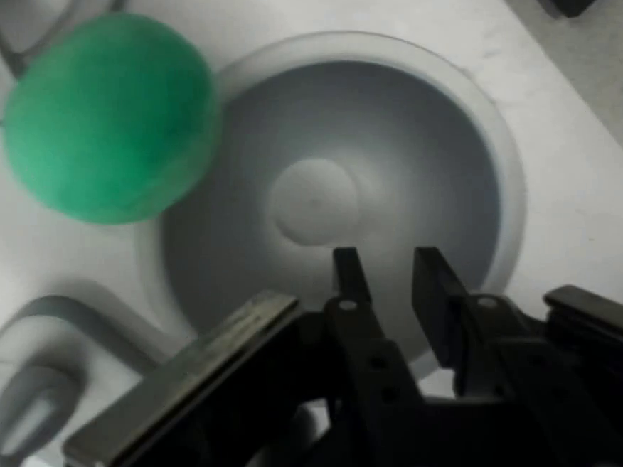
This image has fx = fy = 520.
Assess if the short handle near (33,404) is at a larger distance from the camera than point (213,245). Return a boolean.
false
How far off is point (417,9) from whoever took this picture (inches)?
8.3 in
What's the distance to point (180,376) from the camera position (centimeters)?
9.9 cm
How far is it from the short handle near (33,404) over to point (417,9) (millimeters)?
211 mm
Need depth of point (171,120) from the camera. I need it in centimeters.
15.4 cm
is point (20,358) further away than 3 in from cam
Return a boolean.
true
